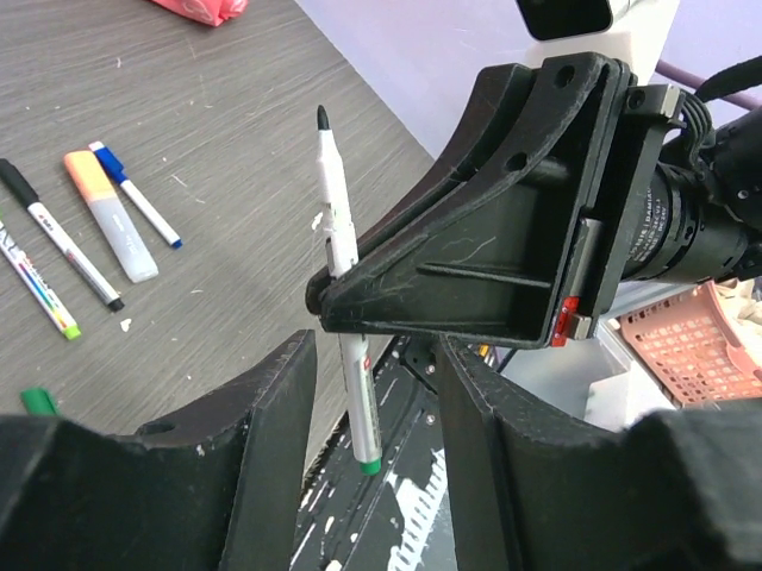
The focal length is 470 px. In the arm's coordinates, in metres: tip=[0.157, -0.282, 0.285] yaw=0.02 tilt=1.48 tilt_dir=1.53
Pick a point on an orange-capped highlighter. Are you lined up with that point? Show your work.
Orange-capped highlighter: at (93, 184)
Going straight down, the gripper lands at: (357, 351)
Offset right in the picture ≈ -0.110 m
Offset up in the picture ≈ 0.202 m
Picture right, in the arm's axes = (cos(yaw), sin(yaw)) = (cos(0.02), sin(0.02)) = (1.000, 0.020)
Picture up, in the arm's axes = (-sin(yaw), cos(yaw)) = (-0.020, 1.000)
Move = offset right * picture right + offset up * picture up = -0.110 * (1.000, 0.020) + 0.202 * (-0.020, 1.000) = (-0.114, 0.200) m
New position = tip + move = (0.157, -0.282) + (-0.114, 0.200) = (0.043, -0.082) m
Distance to move = sqrt((-0.114)^2 + 0.200^2) = 0.230 m
Lined up (within 0.02 m)? 0.230 >= 0.02, so no
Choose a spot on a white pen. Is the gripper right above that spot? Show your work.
White pen: at (337, 217)
Going straight down, the gripper lands at: (357, 351)
Offset right in the picture ≈ -0.025 m
Offset up in the picture ≈ 0.029 m
Picture right, in the arm's axes = (cos(yaw), sin(yaw)) = (cos(0.02), sin(0.02)) = (1.000, 0.020)
Picture up, in the arm's axes = (-sin(yaw), cos(yaw)) = (-0.020, 1.000)
Move = offset right * picture right + offset up * picture up = -0.025 * (1.000, 0.020) + 0.029 * (-0.020, 1.000) = (-0.026, 0.029) m
New position = tip + move = (0.157, -0.282) + (-0.026, 0.029) = (0.131, -0.253) m
Distance to move = sqrt((-0.026)^2 + 0.029^2) = 0.039 m
Lined up (within 0.02 m)? 0.039 >= 0.02, so no
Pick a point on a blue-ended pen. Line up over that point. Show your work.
Blue-ended pen: at (114, 169)
Going straight down, the gripper lands at: (357, 351)
Offset right in the picture ≈ -0.101 m
Offset up in the picture ≈ 0.229 m
Picture right, in the arm's axes = (cos(yaw), sin(yaw)) = (cos(0.02), sin(0.02)) = (1.000, 0.020)
Picture up, in the arm's axes = (-sin(yaw), cos(yaw)) = (-0.020, 1.000)
Move = offset right * picture right + offset up * picture up = -0.101 * (1.000, 0.020) + 0.229 * (-0.020, 1.000) = (-0.106, 0.227) m
New position = tip + move = (0.157, -0.282) + (-0.106, 0.227) = (0.051, -0.055) m
Distance to move = sqrt((-0.106)^2 + 0.227^2) = 0.251 m
Lined up already (within 0.02 m)? 0.251 >= 0.02, so no
